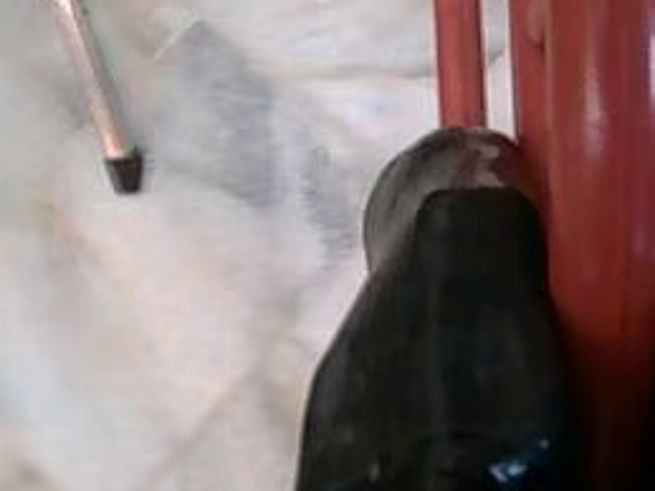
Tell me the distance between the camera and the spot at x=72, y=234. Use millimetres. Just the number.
870
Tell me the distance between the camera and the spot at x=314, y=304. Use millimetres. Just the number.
782
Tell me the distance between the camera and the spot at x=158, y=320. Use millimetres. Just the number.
821
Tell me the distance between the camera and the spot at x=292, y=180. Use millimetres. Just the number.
825
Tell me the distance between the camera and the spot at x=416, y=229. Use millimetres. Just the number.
68
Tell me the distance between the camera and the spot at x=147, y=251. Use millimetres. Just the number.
843
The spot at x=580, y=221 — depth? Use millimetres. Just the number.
61
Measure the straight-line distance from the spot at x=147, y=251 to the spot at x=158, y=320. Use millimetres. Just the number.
59
